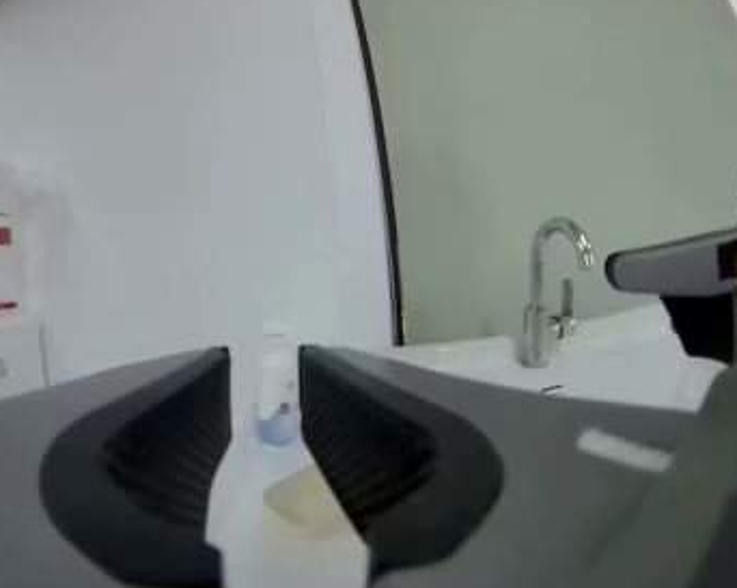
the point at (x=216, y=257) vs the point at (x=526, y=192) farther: the point at (x=526, y=192)
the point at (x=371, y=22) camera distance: 69.8 cm
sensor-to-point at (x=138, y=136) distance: 62.1 cm
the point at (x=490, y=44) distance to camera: 70.4 cm
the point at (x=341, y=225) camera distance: 64.2 cm
